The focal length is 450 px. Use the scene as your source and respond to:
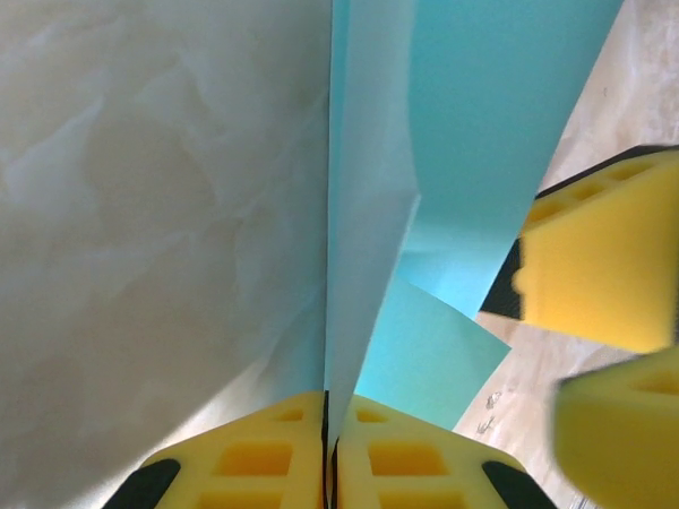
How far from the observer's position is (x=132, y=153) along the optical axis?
8.2 cm

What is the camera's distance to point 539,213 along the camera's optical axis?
12.6 centimetres

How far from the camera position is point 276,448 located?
0.230 feet

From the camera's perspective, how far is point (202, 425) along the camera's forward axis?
99 mm

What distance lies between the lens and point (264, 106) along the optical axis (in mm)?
98

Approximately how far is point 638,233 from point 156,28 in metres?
0.121

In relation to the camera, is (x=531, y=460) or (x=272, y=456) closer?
(x=272, y=456)

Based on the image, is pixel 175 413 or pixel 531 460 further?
pixel 531 460

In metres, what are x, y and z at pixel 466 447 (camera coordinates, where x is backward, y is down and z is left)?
(-0.068, 0.030, -0.019)

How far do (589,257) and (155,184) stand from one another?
4.20 inches

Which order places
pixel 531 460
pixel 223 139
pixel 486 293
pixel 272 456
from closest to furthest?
pixel 272 456, pixel 223 139, pixel 486 293, pixel 531 460

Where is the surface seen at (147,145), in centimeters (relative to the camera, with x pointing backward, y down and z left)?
(-8.3, -2.1, 3.6)

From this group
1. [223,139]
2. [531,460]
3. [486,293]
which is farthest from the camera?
[531,460]

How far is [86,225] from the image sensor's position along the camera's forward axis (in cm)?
7.8

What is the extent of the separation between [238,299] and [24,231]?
0.043m

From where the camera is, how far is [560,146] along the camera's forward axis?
7.48 inches

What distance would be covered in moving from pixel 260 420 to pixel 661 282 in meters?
0.109

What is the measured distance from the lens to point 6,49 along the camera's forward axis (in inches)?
2.65

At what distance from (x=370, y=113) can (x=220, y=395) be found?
0.072 meters

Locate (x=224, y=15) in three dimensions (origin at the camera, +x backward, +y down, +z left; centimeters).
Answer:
(-8.9, -4.8, 2.3)

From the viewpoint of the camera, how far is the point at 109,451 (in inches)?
3.41

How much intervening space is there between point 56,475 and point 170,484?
40 mm

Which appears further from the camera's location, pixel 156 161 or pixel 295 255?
pixel 295 255
